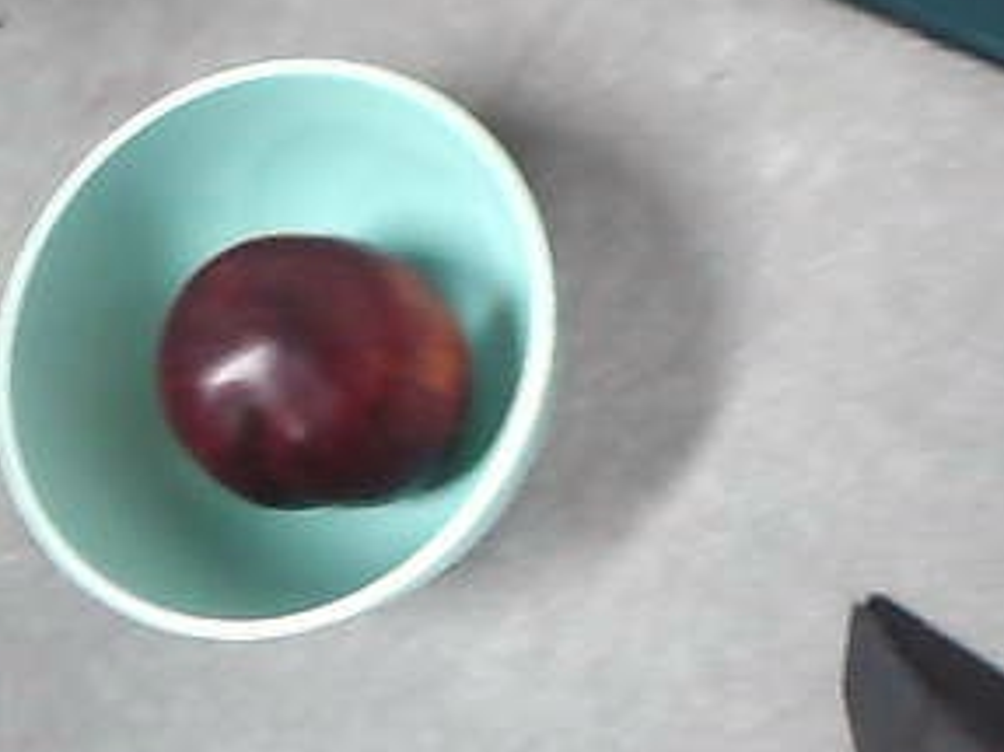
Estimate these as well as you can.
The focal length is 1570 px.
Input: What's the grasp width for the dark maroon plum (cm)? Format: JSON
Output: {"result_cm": 6.4}
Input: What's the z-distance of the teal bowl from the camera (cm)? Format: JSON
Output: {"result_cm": 35.0}
